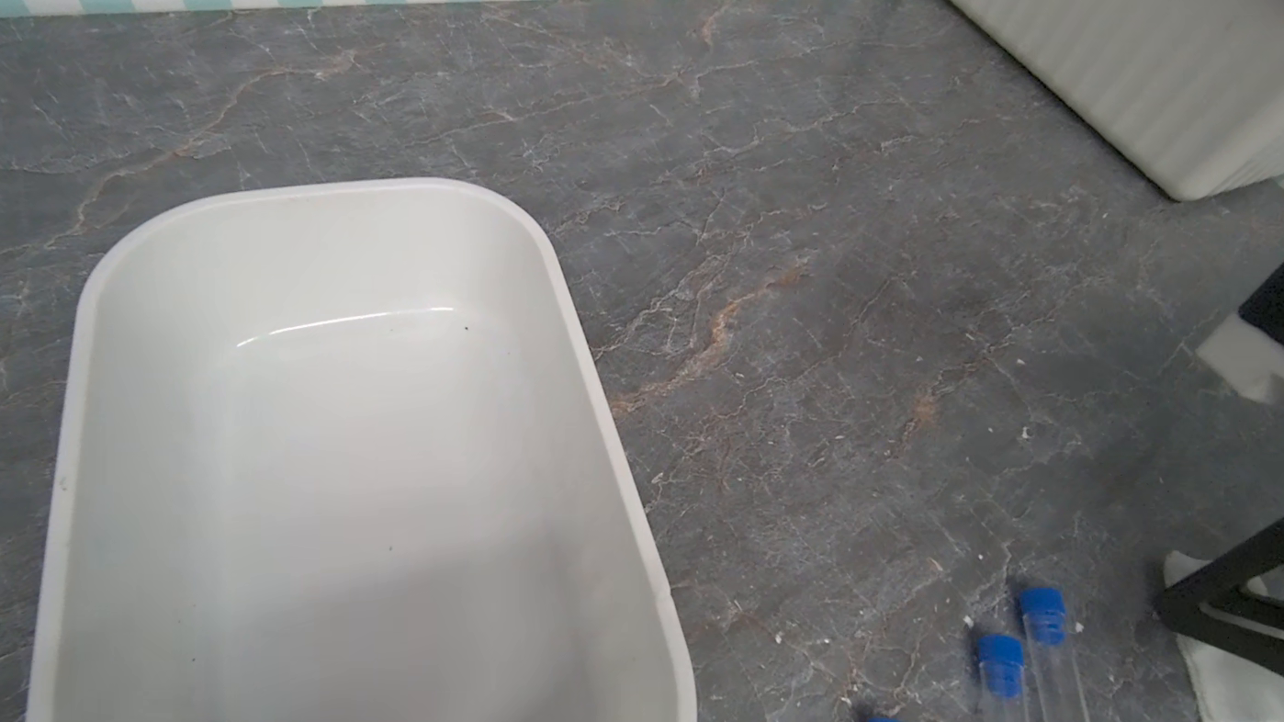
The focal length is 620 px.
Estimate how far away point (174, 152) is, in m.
0.33
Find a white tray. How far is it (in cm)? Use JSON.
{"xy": [360, 194], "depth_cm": 24.2}
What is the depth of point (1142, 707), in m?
0.26
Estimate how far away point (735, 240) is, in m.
0.36
